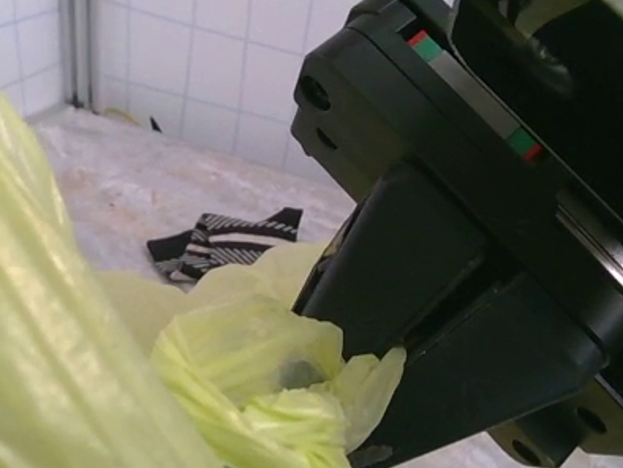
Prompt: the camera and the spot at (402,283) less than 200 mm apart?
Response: yes

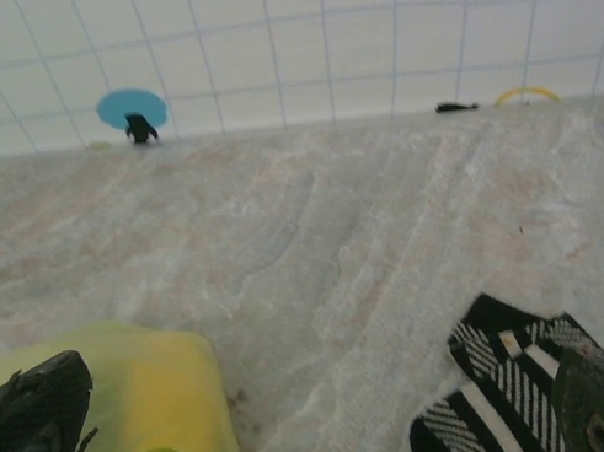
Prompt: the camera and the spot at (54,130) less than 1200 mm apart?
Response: yes

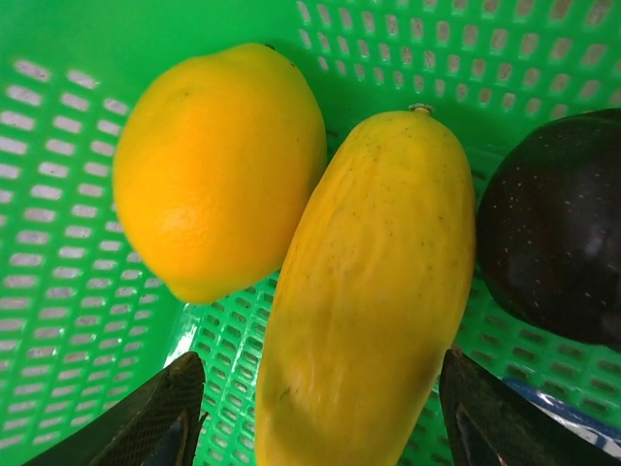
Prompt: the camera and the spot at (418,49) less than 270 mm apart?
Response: yes

